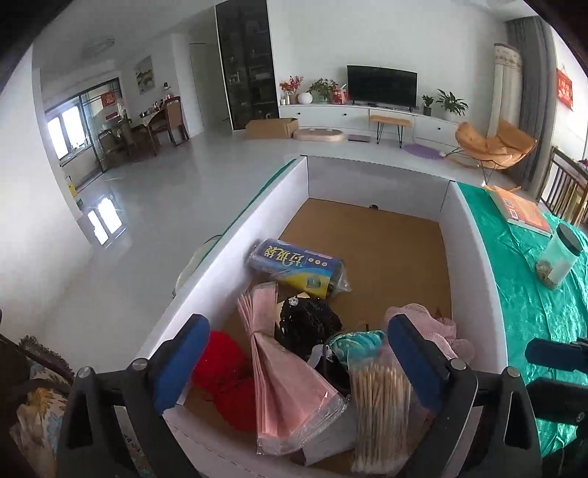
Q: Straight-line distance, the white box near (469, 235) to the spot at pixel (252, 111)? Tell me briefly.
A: approx 3.44 meters
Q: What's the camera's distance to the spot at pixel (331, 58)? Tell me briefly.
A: The camera is 2.11 meters from the spot at pixel (331, 58).
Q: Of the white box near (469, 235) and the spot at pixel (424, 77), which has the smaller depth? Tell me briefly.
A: That's the white box near (469, 235).
